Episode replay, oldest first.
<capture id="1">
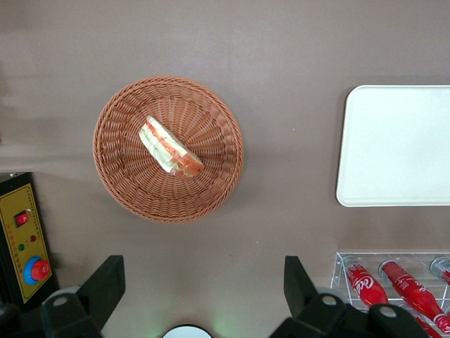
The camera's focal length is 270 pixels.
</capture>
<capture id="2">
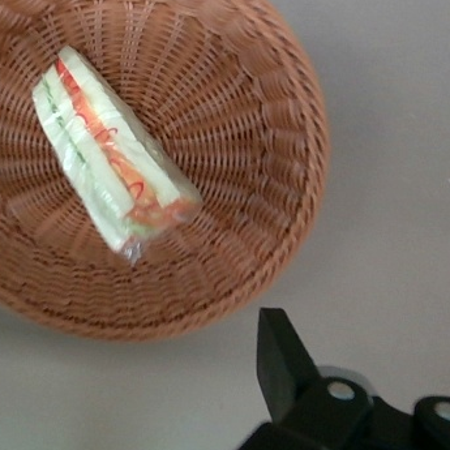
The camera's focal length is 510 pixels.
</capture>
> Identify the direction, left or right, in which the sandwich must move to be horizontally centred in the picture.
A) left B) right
B) right
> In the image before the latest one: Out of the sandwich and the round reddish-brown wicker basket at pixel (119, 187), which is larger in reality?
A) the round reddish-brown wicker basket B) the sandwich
A) the round reddish-brown wicker basket
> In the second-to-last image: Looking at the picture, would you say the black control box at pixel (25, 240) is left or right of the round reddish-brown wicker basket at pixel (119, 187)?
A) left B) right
A) left
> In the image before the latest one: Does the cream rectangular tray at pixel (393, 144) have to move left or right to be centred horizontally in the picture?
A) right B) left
B) left
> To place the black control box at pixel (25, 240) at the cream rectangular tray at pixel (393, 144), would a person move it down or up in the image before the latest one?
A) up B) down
A) up
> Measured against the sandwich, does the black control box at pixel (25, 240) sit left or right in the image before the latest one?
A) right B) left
B) left
